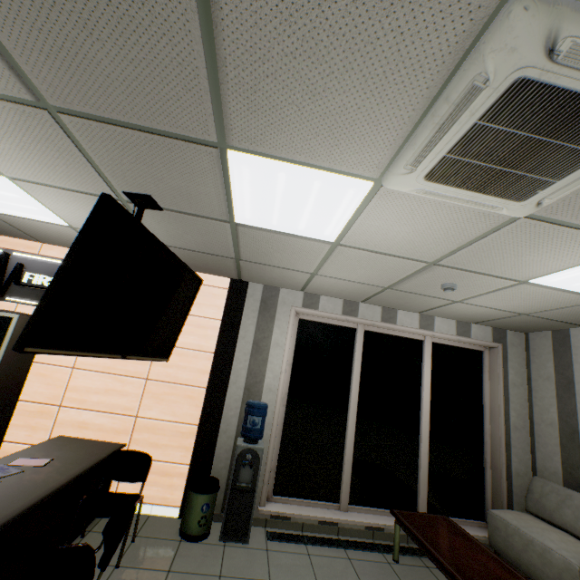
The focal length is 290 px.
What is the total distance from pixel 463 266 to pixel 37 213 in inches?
181

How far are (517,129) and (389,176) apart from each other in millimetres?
618

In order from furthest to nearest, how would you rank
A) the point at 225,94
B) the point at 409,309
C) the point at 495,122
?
the point at 409,309 > the point at 225,94 > the point at 495,122

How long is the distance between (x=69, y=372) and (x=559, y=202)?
18.0 feet

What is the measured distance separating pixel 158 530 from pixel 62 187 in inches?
153

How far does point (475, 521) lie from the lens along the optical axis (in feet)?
14.4

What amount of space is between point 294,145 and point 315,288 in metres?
2.89

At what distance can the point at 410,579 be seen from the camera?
10.8 feet

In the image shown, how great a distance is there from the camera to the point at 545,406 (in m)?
4.50

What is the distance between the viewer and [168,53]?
4.11ft

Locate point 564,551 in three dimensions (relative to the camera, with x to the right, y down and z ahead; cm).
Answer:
(305, 291, 323)

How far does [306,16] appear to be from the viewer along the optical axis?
1044 millimetres

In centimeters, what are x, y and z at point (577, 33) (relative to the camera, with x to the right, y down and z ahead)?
(93, -83, 94)

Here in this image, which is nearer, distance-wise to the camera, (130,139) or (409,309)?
(130,139)

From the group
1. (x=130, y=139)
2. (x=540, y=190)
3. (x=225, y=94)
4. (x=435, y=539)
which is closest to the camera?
(x=225, y=94)

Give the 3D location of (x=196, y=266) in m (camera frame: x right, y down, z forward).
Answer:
(-1.39, -0.34, 4.29)

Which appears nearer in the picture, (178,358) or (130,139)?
(130,139)

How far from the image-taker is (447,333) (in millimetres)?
4895

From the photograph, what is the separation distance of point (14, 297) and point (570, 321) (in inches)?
306

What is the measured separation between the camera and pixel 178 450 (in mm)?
3967

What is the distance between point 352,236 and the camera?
2.60 m

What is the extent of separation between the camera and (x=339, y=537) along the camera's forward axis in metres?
3.90

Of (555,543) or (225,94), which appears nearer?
(225,94)
